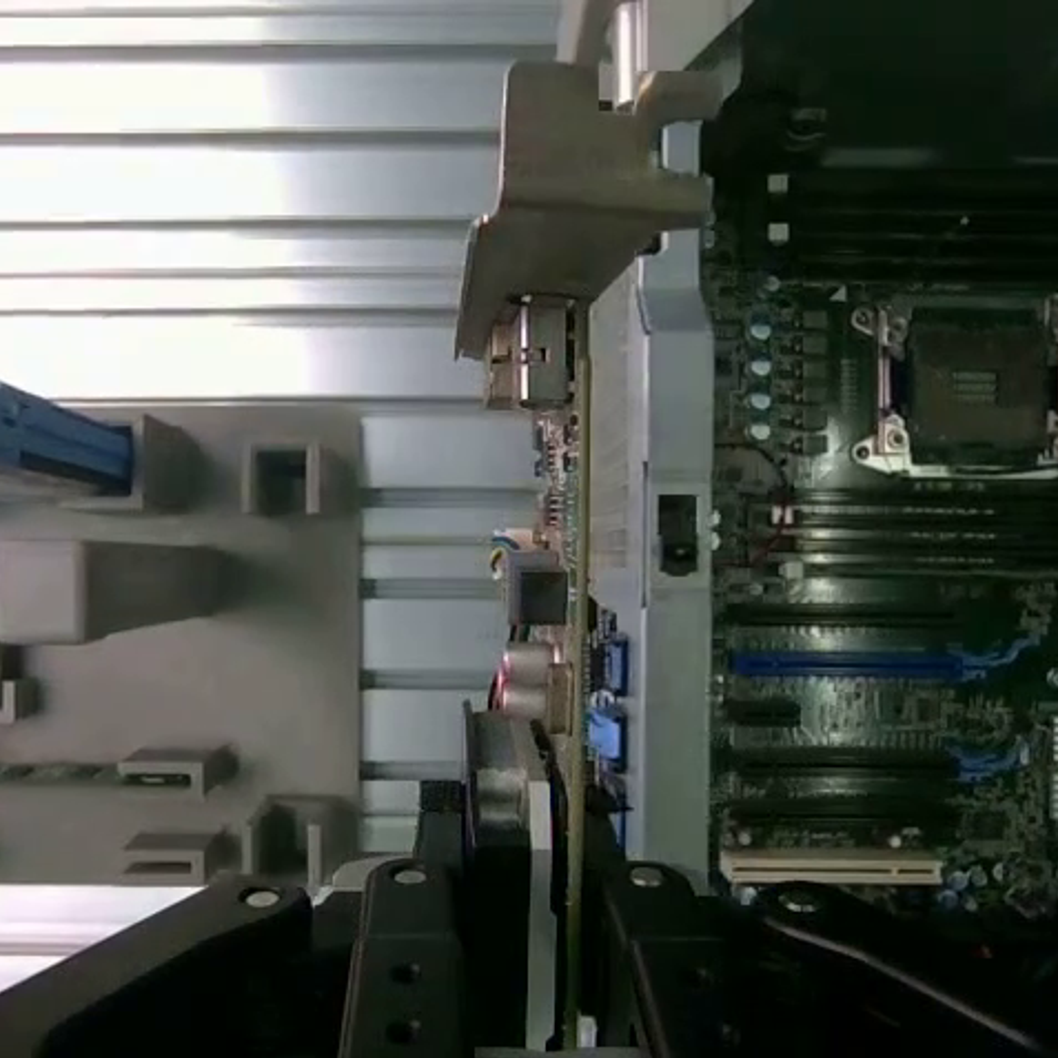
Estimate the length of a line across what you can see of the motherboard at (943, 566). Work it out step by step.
True size ≈ 30.6 cm
Edges: (943, 171), (943, 914)
Size in pixels = 914 − 171 = 743 px
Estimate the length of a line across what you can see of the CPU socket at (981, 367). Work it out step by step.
True size ≈ 7.5 cm
Edges: (981, 298), (981, 477)
Size in pixels = 477 − 298 = 179 px
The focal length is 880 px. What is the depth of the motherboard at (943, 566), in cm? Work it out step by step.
Depth = focal length × true size ÷ size in pixels = 880 × 30.6 ÷ 743 = 36.2 cm
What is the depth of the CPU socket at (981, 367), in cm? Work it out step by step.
Depth = focal length × true size ÷ size in pixels = 880 × 7.5 ÷ 179 = 36.9 cm
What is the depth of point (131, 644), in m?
0.376
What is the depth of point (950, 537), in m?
0.358
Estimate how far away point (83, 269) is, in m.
0.388
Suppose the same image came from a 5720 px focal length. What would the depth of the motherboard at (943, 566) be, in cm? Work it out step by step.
Depth = focal length × true size ÷ size in pixels = 5720 × 30.6 ÷ 743 = 235.6 cm
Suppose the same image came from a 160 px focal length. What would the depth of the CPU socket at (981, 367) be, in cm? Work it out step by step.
Depth = focal length × true size ÷ size in pixels = 160 × 7.5 ÷ 179 = 6.7 cm
